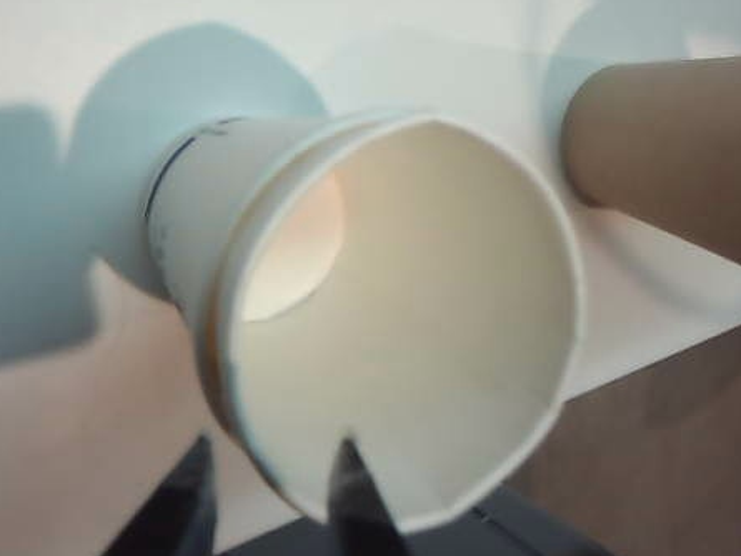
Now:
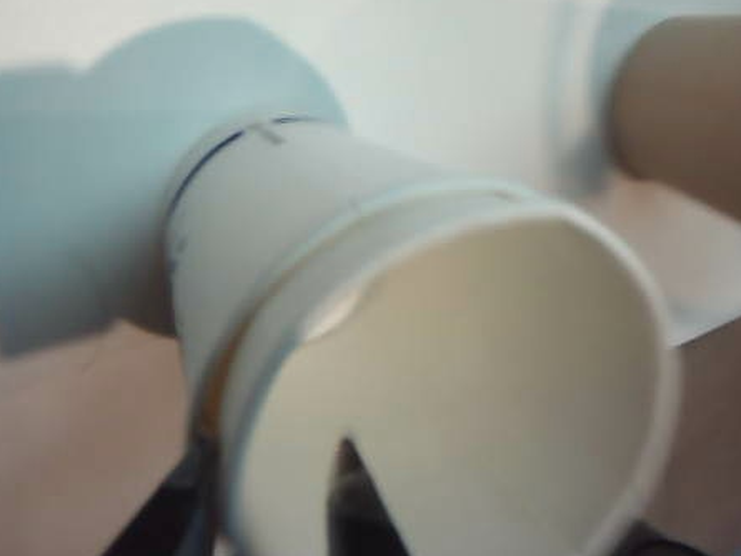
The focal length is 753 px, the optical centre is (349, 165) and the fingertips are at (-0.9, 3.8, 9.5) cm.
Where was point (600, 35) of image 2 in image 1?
[547, 81]
